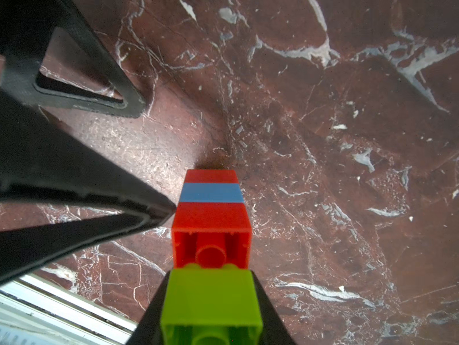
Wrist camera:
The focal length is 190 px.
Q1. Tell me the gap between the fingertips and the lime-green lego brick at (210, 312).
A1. 0.034 m

